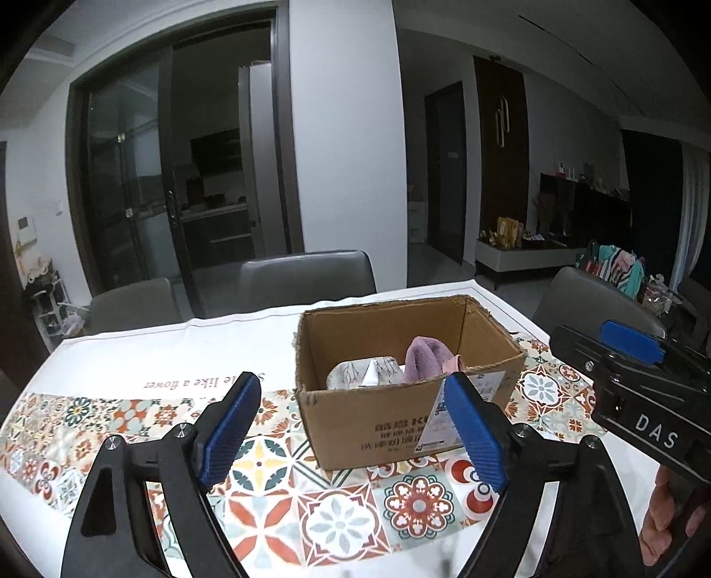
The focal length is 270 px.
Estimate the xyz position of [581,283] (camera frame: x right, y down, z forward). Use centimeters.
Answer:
(53.4, -4.3, 46.9)

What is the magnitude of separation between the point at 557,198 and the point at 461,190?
3.752ft

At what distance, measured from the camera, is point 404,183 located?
54.34 inches

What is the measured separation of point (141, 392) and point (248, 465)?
0.30 meters

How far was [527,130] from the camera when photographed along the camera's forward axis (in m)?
1.97

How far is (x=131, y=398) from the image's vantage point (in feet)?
1.25

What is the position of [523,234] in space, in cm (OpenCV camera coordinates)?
(171.5, -67.9, 228.6)

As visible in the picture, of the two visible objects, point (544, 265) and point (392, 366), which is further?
point (544, 265)

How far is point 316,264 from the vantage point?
0.71 meters

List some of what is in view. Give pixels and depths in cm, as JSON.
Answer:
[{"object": "purple towel", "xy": [426, 358], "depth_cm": 29.5}, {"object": "table", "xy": [147, 355], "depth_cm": 50.7}, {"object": "white floral tissue pack", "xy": [366, 373], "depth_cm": 30.3}, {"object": "open cardboard box", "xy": [391, 427], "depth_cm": 25.1}]

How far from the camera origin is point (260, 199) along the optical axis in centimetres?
146.1

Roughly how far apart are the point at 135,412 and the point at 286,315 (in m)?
0.41

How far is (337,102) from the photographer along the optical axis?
1115 millimetres

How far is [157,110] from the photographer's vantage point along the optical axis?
3.156ft

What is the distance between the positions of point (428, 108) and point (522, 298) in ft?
8.38

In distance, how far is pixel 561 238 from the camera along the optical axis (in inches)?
93.50

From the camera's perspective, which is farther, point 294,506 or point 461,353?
point 461,353

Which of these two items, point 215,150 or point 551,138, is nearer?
point 551,138
